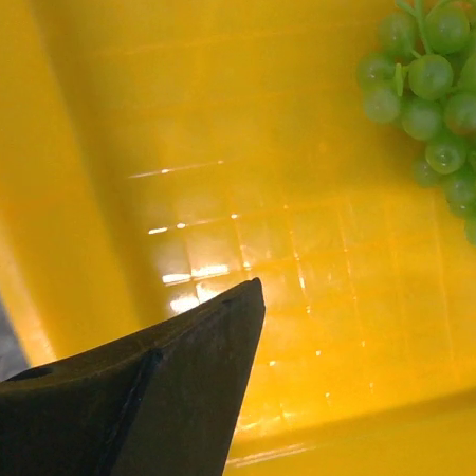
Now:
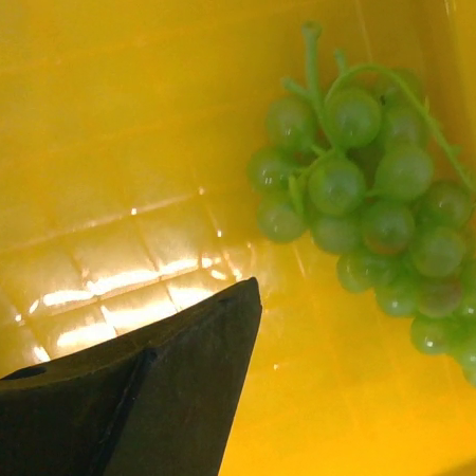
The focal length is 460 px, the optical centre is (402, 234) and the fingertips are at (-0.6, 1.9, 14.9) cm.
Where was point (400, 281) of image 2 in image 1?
[465, 169]
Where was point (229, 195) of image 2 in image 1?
[336, 92]
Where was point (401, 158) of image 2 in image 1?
out of view
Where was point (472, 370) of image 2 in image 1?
out of view
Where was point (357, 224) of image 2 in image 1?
[440, 112]
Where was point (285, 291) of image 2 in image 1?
[364, 184]
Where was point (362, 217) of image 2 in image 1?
[445, 105]
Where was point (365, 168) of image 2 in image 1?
[452, 70]
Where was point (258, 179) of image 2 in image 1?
[365, 75]
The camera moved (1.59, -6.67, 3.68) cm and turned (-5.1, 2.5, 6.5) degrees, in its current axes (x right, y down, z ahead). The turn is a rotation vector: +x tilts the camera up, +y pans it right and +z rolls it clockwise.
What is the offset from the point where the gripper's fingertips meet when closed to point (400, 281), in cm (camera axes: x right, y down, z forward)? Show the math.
Match in image 1: (465, 169)
Lens distortion: small
With the camera's turn undone = (465, 169) rotated by (5.1, -2.5, -6.5) degrees = (435, 121)
Shift in y = 121 - 281 = -160 px
Pixels from centre = 121 - 234 = -113 px
Depth = (focal length × move down - pixels from centre × move ahead) / shift = (460 × (-6.67) - (-113) × 3.68) / (-160) = (-3068.2 - (-415.84)) / (-160) = -2652.36 / (-160) = 16.6 cm
Right of the camera = (x - centre x) × depth / focal length = (400 - 402) × 16.6 / 460 = -0.1 cm
Down from the camera = (y - centre y) × depth / focal length = (281 - 234) × 16.6 / 460 = 1.7 cm
From the fingertips = (right, down, depth) - fingertips = (-0.1, 1.7, 16.6) - (-0.6, 1.9, 14.9) = (0.5, -0.2, 1.7) cm
Between the fingers? maybe
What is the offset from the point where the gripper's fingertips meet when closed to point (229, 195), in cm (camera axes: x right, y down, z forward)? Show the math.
Match in image 1: (336, 92)
Lens distortion: small
With the camera's turn undone = (336, 92) rotated by (5.1, -2.5, -6.5) degrees = (294, 54)
Shift in y = 54 - 195 = -141 px
Pixels from centre = 54 - 234 = -180 px
Depth = (focal length × move down - pixels from centre × move ahead) / shift = (460 × (-6.67) - (-180) × 3.68) / (-141) = (-3068.2 - (-662.4)) / (-141) = -2405.8 / (-141) = 17.1 cm
Right of the camera = (x - centre x) × depth / focal length = (229 - 402) × 17.1 / 460 = -6.4 cm
Down from the camera = (y - centre y) × depth / focal length = (195 - 234) × 17.1 / 460 = -1.4 cm
From the fingertips = (right, down, depth) - fingertips = (-6.4, -1.4, 17.1) - (-0.6, 1.9, 14.9) = (-5.8, -3.3, 2.2) cm
Between the fingers? no
